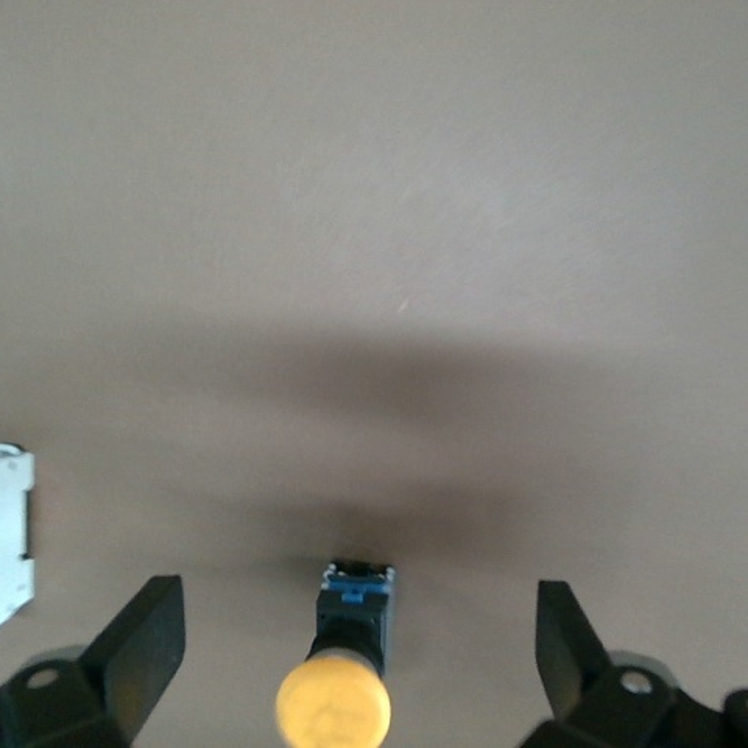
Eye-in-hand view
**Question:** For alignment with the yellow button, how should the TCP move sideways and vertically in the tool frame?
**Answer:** Left: 0.012 m, down: 0.051 m

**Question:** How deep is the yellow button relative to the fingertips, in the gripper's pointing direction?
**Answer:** About 0.027 m

